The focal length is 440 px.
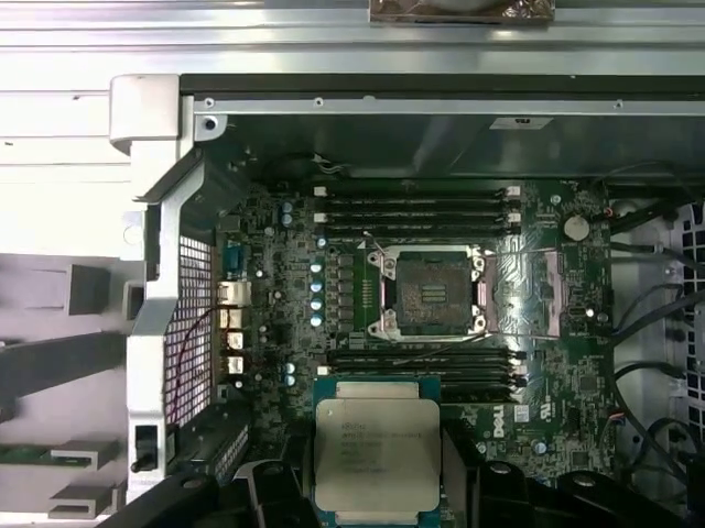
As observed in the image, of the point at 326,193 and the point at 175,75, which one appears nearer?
the point at 175,75

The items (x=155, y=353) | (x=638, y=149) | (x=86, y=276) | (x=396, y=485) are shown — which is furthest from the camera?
(x=86, y=276)

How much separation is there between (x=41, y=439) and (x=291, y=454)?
337 millimetres

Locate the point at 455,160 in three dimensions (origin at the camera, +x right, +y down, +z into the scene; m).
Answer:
(0.072, -0.076, 0.302)

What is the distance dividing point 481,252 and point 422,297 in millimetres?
60

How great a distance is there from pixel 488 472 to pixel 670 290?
1.119 feet

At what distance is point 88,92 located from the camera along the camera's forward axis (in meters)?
0.369

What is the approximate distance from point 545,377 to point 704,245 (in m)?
0.159

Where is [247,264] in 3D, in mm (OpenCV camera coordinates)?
(-83, -4, 345)

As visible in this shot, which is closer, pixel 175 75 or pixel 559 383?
pixel 175 75

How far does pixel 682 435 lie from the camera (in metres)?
0.349

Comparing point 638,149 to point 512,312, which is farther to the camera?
point 512,312

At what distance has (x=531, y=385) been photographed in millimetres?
341

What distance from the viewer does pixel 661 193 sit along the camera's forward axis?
363 mm

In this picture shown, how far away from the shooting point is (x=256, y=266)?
0.345 metres

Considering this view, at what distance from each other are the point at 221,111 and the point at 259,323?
0.604 feet

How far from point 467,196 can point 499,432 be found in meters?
0.188

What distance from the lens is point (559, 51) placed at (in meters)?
0.377

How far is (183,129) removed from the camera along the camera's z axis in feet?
0.652

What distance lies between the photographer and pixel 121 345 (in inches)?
13.90

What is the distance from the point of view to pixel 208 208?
25.8 cm

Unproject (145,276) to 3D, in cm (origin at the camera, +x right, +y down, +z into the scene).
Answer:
(-9.9, 0.3, 20.9)

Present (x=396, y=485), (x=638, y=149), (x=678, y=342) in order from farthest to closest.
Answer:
(x=678, y=342) > (x=638, y=149) > (x=396, y=485)
